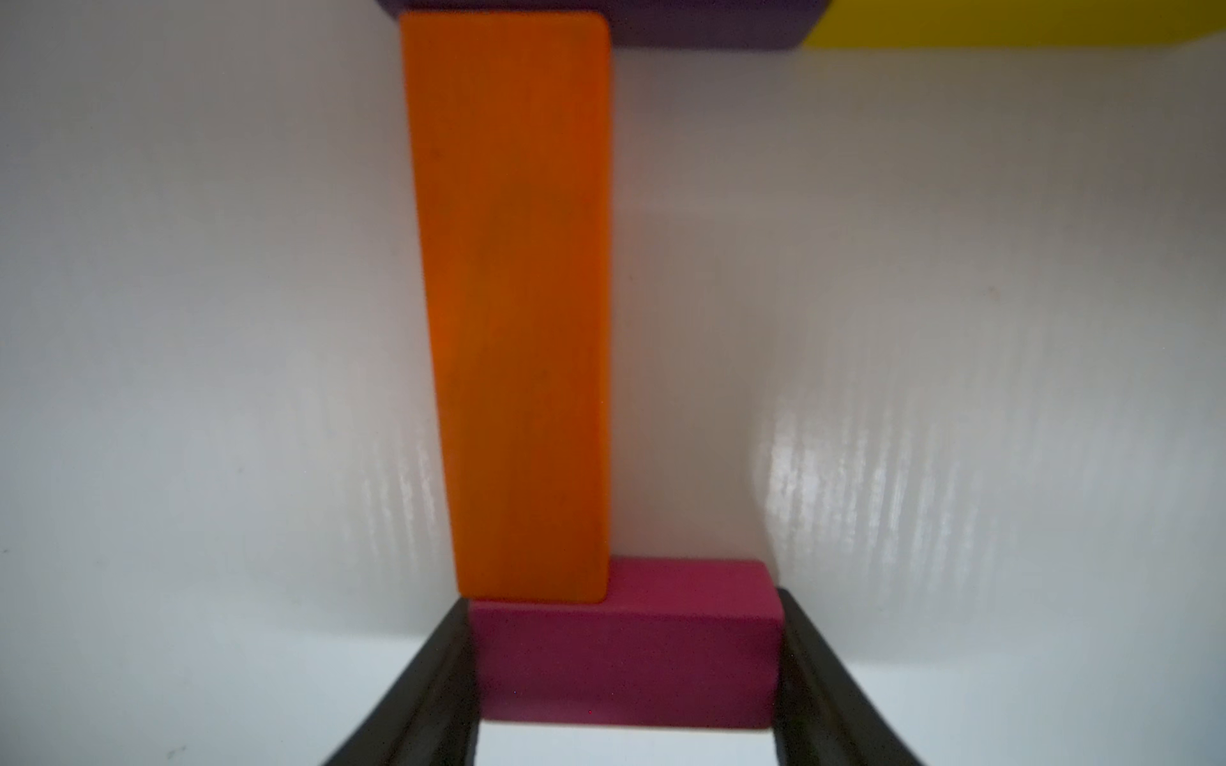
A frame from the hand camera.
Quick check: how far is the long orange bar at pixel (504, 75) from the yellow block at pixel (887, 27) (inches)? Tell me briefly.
2.4 inches or so.
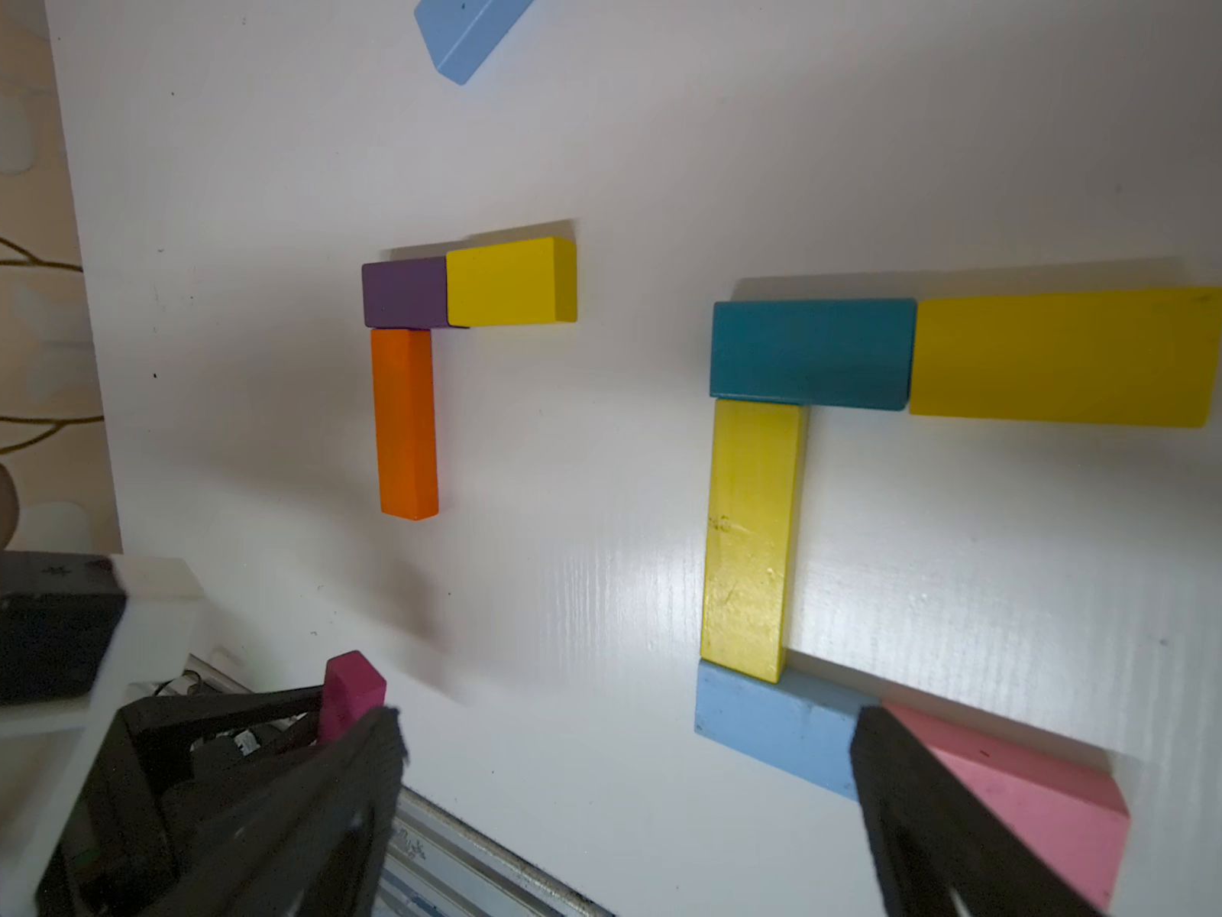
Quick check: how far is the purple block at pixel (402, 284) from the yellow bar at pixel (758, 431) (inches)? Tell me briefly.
7.0 inches or so.
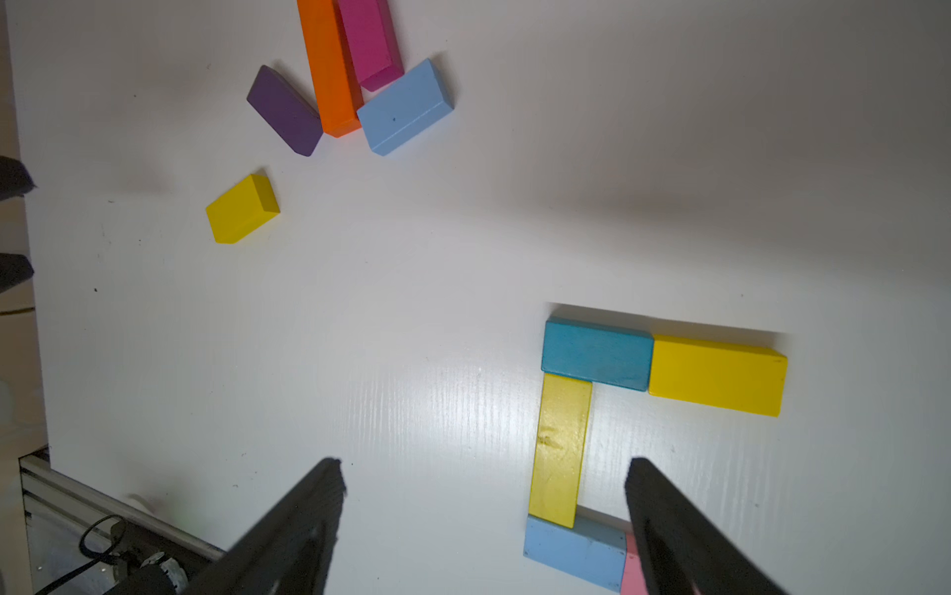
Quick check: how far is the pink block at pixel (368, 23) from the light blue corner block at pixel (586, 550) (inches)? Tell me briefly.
13.6 inches or so.
